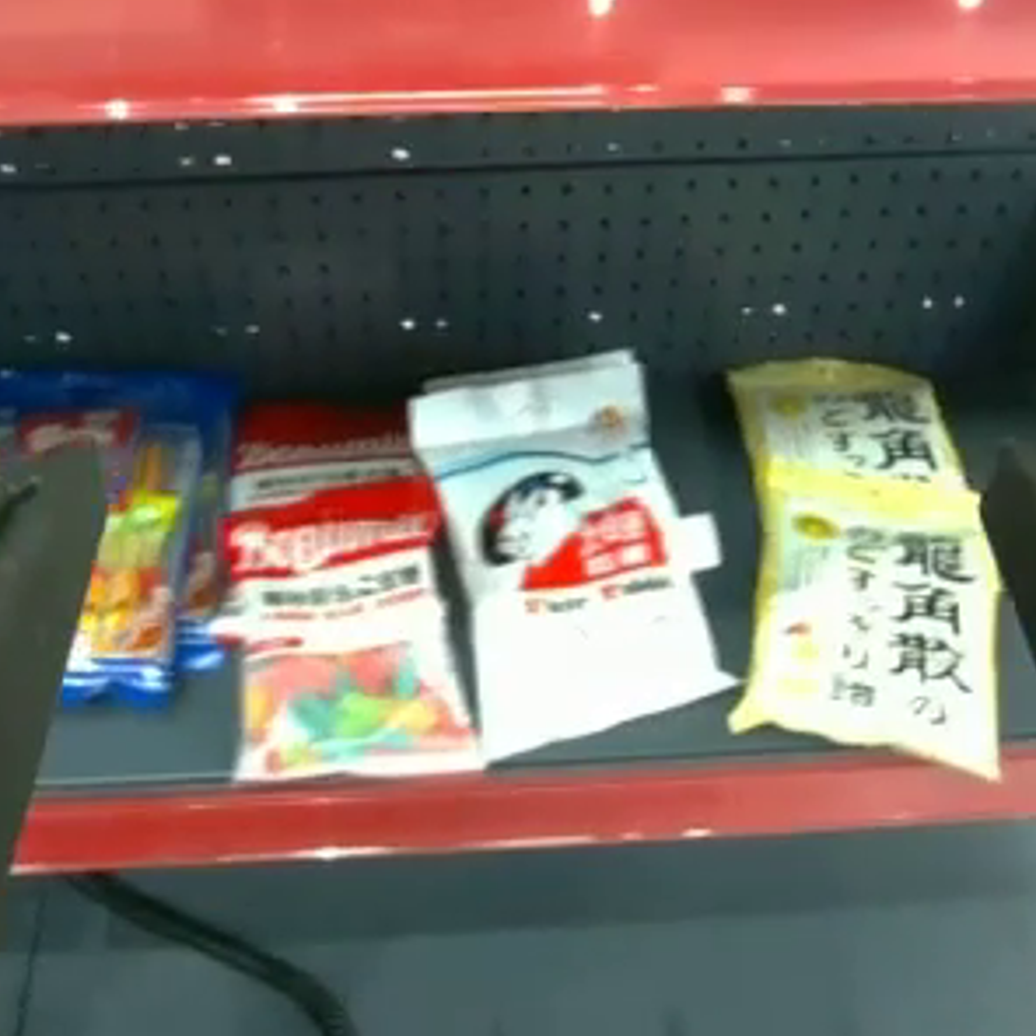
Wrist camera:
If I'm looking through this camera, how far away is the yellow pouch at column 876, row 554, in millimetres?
About 660 millimetres
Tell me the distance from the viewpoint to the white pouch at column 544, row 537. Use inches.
About 25.3 inches
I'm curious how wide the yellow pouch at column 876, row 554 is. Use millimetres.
About 126 millimetres
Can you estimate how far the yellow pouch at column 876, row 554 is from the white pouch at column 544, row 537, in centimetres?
About 19.2 centimetres
